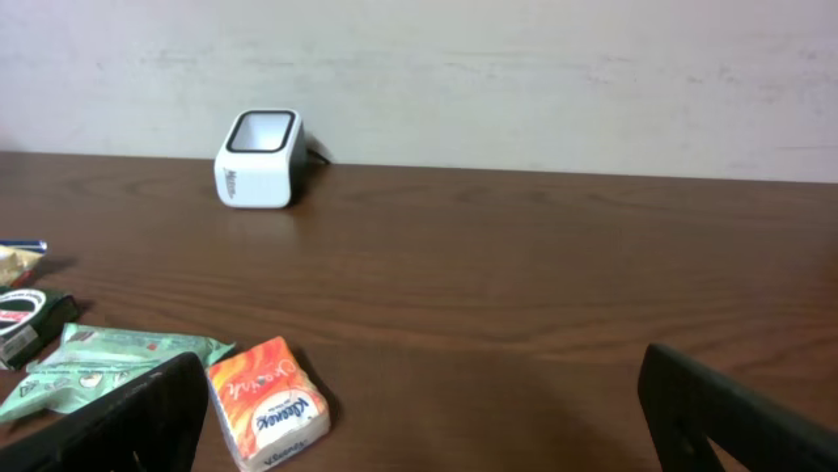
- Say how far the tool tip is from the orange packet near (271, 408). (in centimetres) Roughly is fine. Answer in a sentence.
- Right now, the orange packet near (271, 408) is 18 centimetres from the gripper tips.
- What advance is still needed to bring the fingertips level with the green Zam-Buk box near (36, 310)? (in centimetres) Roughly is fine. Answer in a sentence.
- To be level with the green Zam-Buk box near (36, 310), the gripper must still advance 19 centimetres.
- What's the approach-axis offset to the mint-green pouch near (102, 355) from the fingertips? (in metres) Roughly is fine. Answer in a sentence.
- The approach depth from the fingertips to the mint-green pouch near (102, 355) is about 0.14 metres.
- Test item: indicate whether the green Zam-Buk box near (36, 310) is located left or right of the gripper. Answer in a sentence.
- To reach the green Zam-Buk box near (36, 310), the hand has to go left.
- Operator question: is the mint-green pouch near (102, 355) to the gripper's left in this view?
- yes
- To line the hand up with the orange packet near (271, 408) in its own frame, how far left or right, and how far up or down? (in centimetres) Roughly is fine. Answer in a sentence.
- Aligning the claw with the orange packet near (271, 408) in the gripper's frame takes 8 centimetres left and 12 centimetres down.
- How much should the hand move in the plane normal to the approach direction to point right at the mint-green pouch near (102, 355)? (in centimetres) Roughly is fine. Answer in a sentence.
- The sideways and vertical offset from the gripper's axis to the mint-green pouch near (102, 355) is 21 centimetres left and 12 centimetres down.
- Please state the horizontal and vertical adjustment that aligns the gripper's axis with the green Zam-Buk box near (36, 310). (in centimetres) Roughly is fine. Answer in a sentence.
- The alignment correction needed for the green Zam-Buk box near (36, 310) in the tool frame is 29 centimetres left and 11 centimetres down.
